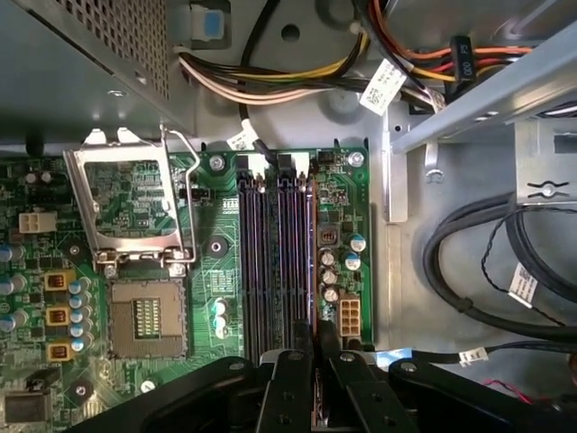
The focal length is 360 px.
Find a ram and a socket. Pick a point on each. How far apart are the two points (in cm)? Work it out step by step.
Ram: at (313, 262), depth ≈ 17.8 cm
Socket: at (143, 311), depth ≈ 18.6 cm
Offset in the image plane ≈ 9.2 cm
Depth offset = 18.6 − 17.8 = 0.8 cm
Total distance = √(offset in the image plane² + depth offset²) = √(9.2² + 0.8²) = 9.2 cm
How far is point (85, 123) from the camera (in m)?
0.154
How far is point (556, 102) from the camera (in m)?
0.118
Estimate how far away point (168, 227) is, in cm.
18.5
